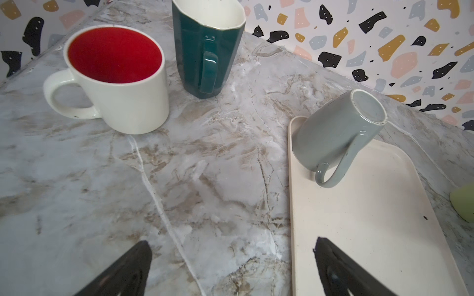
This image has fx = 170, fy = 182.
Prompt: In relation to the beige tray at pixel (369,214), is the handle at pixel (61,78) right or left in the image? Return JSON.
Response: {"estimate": "left"}

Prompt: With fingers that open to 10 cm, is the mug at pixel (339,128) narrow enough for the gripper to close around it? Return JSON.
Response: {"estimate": true}

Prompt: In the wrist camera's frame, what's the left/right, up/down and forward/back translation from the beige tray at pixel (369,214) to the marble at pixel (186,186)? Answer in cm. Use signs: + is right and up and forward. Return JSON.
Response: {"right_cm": -26.7, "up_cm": 4.9, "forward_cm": -5.1}

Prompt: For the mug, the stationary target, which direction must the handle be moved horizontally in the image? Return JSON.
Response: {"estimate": "right"}

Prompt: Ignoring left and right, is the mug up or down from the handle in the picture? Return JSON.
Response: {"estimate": "down"}

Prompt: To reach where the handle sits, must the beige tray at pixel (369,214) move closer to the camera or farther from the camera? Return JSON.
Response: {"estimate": "closer"}

